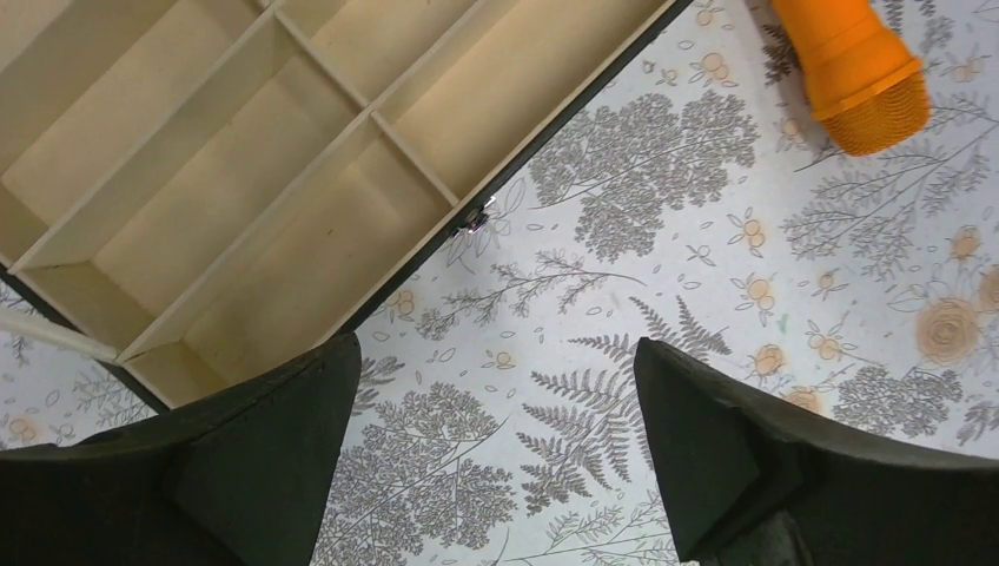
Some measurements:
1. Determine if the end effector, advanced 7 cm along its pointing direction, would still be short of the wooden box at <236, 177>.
yes
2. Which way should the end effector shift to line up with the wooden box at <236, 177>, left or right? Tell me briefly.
Easy: left.
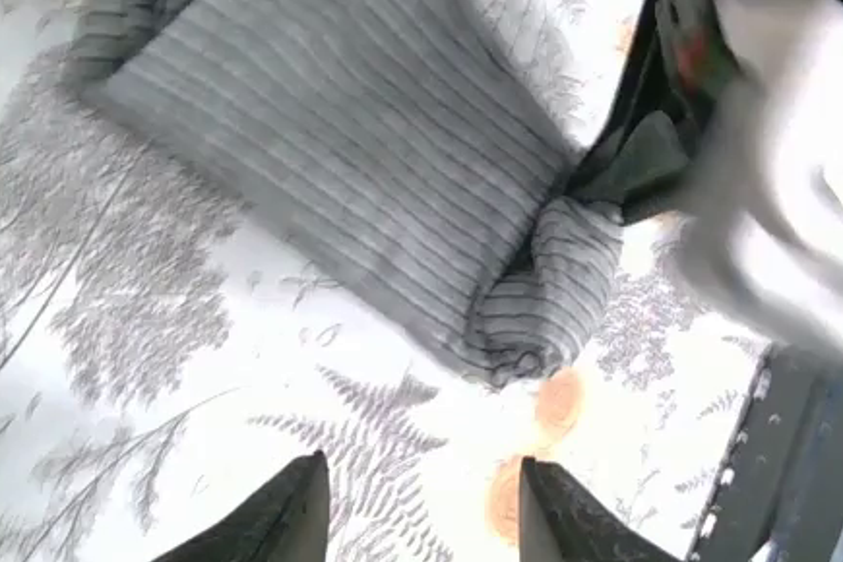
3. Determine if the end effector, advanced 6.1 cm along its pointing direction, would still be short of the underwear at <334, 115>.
yes
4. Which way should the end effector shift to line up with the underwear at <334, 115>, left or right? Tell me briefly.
Easy: left.
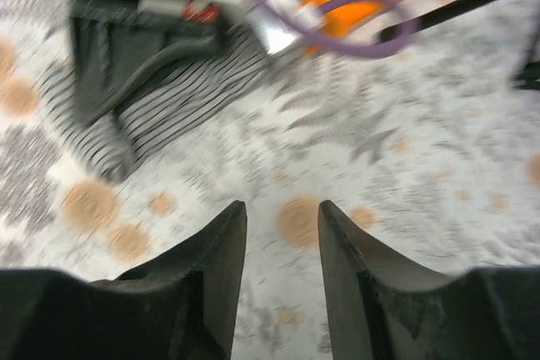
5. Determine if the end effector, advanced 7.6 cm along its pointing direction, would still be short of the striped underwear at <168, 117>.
yes
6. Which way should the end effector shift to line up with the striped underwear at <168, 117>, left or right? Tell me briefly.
Easy: left.
